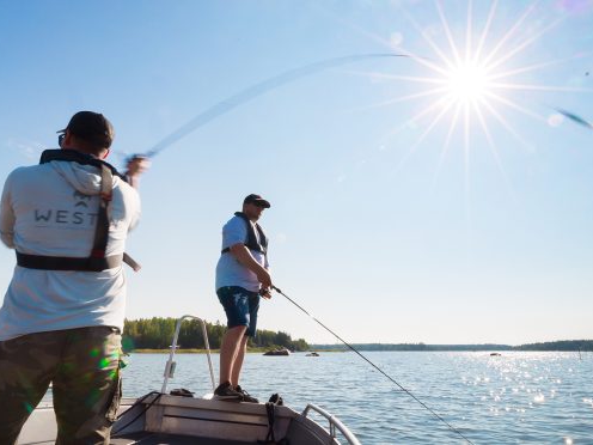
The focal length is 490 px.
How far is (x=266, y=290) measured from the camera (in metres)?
5.18

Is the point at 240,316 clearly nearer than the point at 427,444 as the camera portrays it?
Yes

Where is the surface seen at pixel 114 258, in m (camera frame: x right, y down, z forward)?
(-0.82, 0.16, 2.16)

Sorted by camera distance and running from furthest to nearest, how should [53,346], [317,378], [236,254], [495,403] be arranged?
1. [317,378]
2. [495,403]
3. [236,254]
4. [53,346]

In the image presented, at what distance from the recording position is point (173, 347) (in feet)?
16.5

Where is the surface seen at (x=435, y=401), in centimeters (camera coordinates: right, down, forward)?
(574, 742, 2057)

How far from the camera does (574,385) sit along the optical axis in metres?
32.6

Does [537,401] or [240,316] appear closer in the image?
[240,316]

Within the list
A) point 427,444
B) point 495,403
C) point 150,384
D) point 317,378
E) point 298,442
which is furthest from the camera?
point 317,378

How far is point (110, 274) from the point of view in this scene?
2.13m

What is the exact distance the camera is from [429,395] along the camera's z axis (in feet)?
76.2

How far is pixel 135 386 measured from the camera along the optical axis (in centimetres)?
2447

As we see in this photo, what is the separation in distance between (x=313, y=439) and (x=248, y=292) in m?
1.54

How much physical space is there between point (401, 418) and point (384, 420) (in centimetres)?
92

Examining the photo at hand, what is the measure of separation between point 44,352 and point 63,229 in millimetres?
505

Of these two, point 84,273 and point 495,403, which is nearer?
point 84,273

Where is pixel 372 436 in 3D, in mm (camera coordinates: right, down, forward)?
(1782, 5063, 11678)

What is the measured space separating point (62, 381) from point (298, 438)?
2.56m

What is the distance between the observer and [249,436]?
4.23 meters

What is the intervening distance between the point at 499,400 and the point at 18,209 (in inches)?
928

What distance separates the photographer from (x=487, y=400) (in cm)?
2163

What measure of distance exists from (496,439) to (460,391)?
1469 centimetres

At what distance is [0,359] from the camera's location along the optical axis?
73.8 inches
